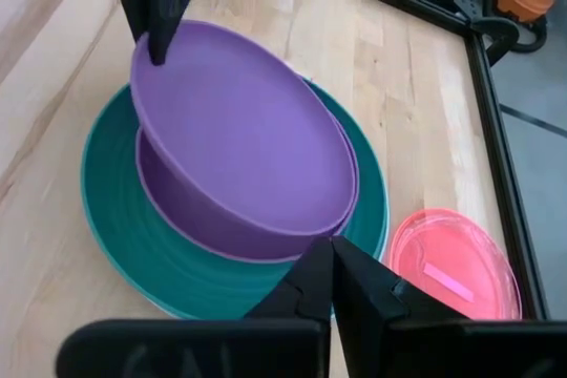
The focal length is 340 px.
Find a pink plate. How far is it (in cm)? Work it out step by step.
Pixel: (452, 267)
Edge pixels: (400, 224), (519, 302)
Size in the image = √((519 - 400)² + (302 - 224)²) = 142 px
Physical size ≈ 15.4 cm
Depth = focal length × physical size / size in the image = 340 × 15.4 / 142 = 36.9 cm
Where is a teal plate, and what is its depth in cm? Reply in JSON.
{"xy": [116, 200], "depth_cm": 25.2}
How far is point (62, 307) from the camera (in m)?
0.23
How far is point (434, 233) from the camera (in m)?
0.37
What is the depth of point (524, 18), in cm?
285.4
